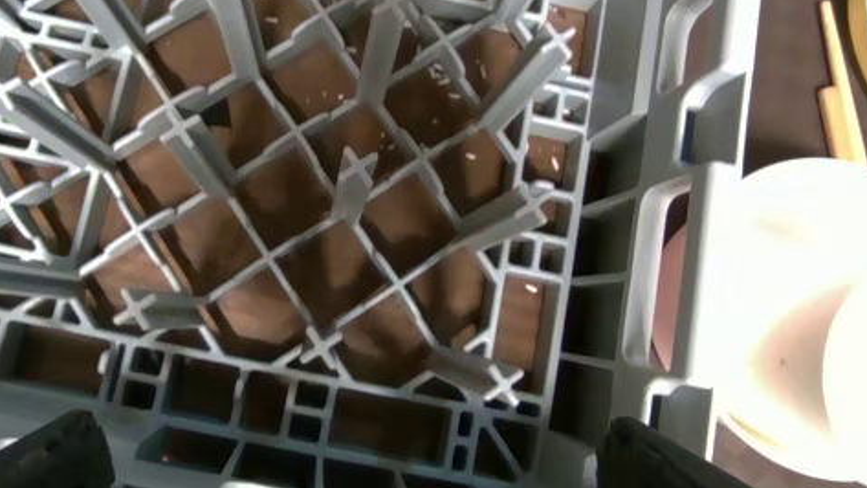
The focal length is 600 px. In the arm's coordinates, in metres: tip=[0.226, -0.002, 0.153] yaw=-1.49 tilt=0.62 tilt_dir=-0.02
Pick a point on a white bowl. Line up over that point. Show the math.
White bowl: pixel (825, 345)
Going straight down, the gripper lands at: (323, 375)
Error right in the image ~ 0.153 m
Error up in the image ~ 0.015 m
Image right, in the arm's axes = (cos(yaw), sin(yaw)) = (cos(-1.49), sin(-1.49)) = (0.081, -0.997)
Image up, in the arm's axes = (-sin(yaw), cos(yaw)) = (0.997, 0.081)
Move = error right * image right + error up * image up = 0.153 * (0.081, -0.997) + 0.015 * (0.997, 0.081) = (0.027, -0.151) m
Target = tip + move = (0.226, -0.002) + (0.027, -0.151) = (0.253, -0.153) m
Length of the move = sqrt(0.027**2 + (-0.151)**2) = 0.153 m
Already lined up (within 0.02 m)? 0.153 >= 0.02, so no
